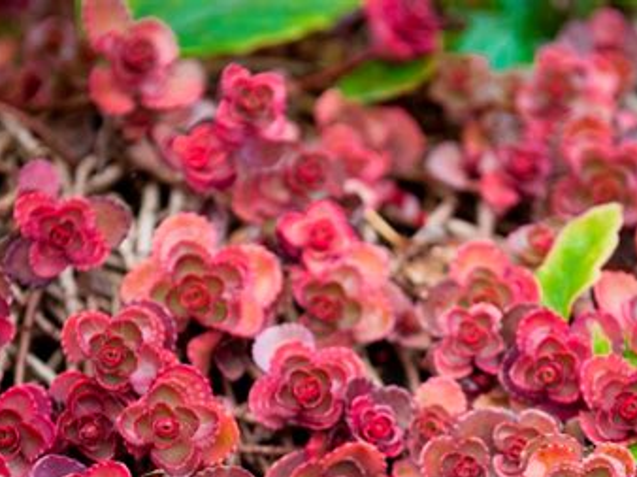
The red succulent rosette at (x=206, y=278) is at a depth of 0.376 m.
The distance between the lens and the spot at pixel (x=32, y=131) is 0.429 m.
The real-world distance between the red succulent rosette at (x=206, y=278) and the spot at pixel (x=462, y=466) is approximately 0.071 m.
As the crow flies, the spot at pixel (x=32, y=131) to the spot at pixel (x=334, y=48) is 0.100 m.
